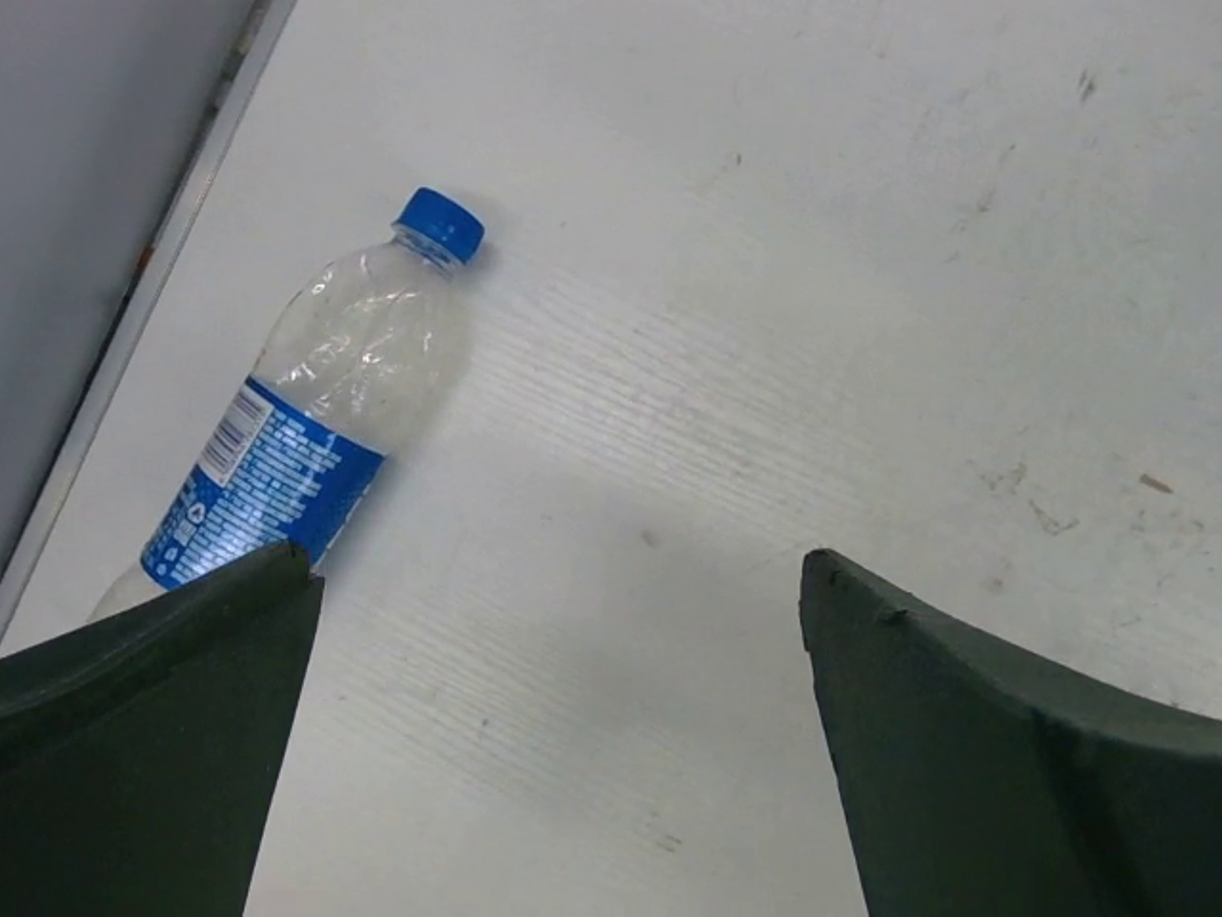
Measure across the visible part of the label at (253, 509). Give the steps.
Actual size ~ 5.2 cm
Edges: (191, 472), (322, 551)
Size in the image = sqrt((322 - 191)**2 + (551 - 472)**2) = 153 px
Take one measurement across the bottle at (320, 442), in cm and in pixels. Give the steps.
Actual size ~ 5.5 cm
Edges: (240, 388), (371, 477)
Size in the image = sqrt((371 - 240)**2 + (477 - 388)**2) = 158 px
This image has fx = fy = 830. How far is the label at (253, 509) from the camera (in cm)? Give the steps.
Depth = focal length * actual size / size in the image = 830 * 5.2 / 153 = 28.2 cm
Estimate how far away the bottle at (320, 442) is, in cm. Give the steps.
Depth = focal length * actual size / size in the image = 830 * 5.5 / 158 = 28.9 cm
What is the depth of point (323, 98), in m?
0.34
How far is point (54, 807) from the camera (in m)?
0.08
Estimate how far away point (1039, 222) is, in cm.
31.5
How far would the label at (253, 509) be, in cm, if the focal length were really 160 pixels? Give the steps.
Depth = focal length * actual size / size in the image = 160 * 5.2 / 153 = 5.4 cm
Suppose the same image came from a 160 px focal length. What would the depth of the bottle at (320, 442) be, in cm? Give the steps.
Depth = focal length * actual size / size in the image = 160 * 5.5 / 158 = 5.6 cm
